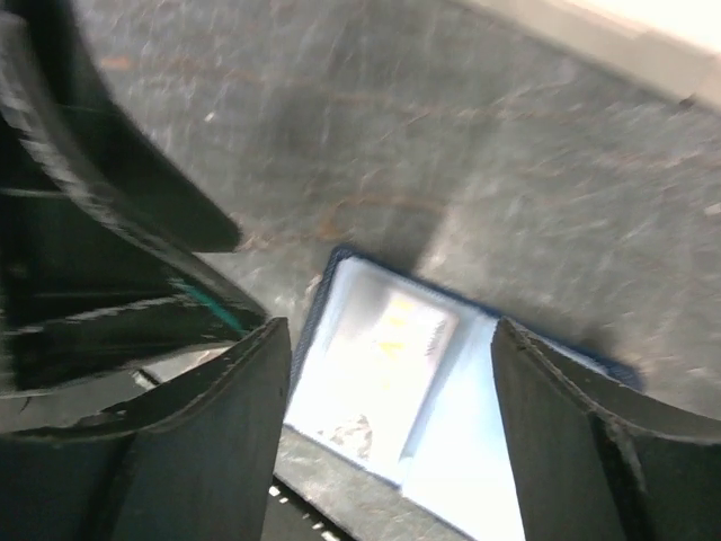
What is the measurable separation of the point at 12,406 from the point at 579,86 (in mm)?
414

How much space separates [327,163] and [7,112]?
163 mm

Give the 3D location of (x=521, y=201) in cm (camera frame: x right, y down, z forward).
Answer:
(7.5, -3.2, 22.3)

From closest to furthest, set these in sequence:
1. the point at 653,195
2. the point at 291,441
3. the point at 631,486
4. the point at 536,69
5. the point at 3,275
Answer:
1. the point at 631,486
2. the point at 3,275
3. the point at 653,195
4. the point at 536,69
5. the point at 291,441

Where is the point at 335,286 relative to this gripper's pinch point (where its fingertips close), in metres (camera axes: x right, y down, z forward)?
(-0.022, -0.009, 0.100)

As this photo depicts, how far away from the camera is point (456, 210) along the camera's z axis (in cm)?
23.6

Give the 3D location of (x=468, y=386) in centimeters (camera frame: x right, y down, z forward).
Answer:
(5.0, 5.3, 22.0)

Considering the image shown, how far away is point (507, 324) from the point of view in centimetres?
13.2

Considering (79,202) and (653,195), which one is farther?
(653,195)

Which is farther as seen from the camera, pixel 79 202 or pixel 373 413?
pixel 373 413

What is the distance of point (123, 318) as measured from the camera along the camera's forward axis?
0.160 m

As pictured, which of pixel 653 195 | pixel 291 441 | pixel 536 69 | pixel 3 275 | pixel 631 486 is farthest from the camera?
pixel 291 441

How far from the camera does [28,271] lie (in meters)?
0.141

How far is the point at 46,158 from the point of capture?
0.123m

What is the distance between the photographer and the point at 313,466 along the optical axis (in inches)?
10.52

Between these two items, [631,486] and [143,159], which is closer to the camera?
[631,486]

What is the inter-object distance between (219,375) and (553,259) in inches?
6.57

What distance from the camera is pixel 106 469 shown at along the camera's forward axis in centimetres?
5.7

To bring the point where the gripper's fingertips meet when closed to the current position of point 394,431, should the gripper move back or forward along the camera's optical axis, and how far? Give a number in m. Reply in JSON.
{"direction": "forward", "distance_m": 0.086}

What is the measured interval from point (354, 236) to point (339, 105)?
71 millimetres

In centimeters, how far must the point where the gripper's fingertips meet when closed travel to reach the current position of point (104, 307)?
8.9

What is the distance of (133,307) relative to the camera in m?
0.160

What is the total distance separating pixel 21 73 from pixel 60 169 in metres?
0.023

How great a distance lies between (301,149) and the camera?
27.3 cm

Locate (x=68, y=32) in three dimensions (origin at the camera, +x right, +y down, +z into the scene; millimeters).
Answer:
(-101, -83, 176)

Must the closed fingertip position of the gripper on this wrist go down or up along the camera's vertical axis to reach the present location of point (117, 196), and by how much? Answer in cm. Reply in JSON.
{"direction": "up", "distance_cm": 3.8}

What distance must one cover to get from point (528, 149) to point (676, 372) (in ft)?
0.383
